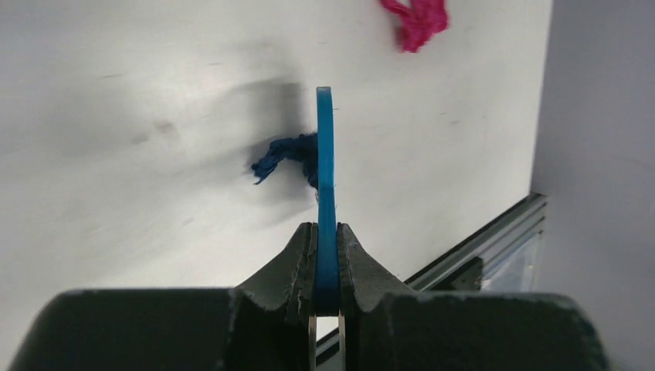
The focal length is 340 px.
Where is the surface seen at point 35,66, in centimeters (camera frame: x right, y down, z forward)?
(-14.6, -5.8, 15.5)

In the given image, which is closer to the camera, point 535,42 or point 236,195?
point 236,195

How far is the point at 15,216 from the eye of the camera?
6.48 inches

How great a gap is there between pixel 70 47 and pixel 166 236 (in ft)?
0.379

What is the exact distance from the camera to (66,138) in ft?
0.553

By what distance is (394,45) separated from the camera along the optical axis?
28.4 cm

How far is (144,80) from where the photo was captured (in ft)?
0.601

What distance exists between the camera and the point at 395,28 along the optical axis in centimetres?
28.1

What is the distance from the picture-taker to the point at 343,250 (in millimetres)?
108

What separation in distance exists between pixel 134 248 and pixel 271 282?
165 millimetres

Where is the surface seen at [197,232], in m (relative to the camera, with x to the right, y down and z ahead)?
(-0.097, 0.030, 0.225)

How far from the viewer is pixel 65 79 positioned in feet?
0.532

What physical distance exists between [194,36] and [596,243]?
64.4 centimetres

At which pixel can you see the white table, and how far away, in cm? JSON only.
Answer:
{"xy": [154, 93], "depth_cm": 18.8}

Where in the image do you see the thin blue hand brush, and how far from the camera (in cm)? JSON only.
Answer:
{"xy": [325, 154], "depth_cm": 13.6}

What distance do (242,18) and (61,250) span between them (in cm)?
17.1

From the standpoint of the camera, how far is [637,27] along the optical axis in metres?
0.429

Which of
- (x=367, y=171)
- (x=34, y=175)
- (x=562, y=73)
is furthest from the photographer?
(x=562, y=73)

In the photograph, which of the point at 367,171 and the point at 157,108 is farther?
the point at 367,171
